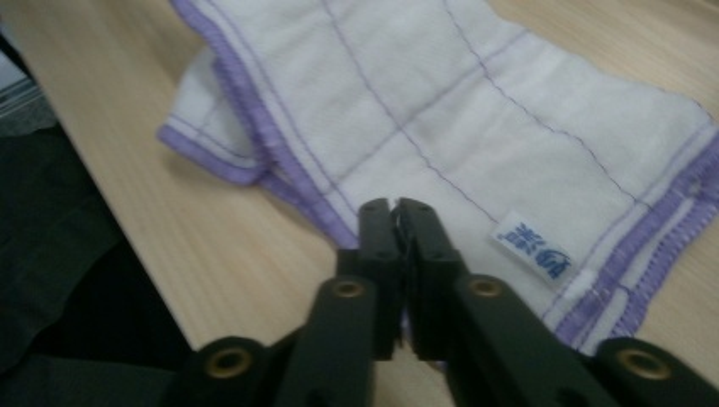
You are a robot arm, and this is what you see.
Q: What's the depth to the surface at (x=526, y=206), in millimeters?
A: About 135 mm.
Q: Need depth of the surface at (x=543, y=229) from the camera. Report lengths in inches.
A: The surface at (x=543, y=229) sits about 5.2 in away.
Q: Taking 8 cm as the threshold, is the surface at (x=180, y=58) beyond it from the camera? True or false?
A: True
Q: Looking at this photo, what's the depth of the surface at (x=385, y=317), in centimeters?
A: It's roughly 7.6 cm from the lens.
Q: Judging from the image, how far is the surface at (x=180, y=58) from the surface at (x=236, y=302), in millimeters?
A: I'd say 125 mm.
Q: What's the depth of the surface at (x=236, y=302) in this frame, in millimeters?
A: The surface at (x=236, y=302) sits about 125 mm away.
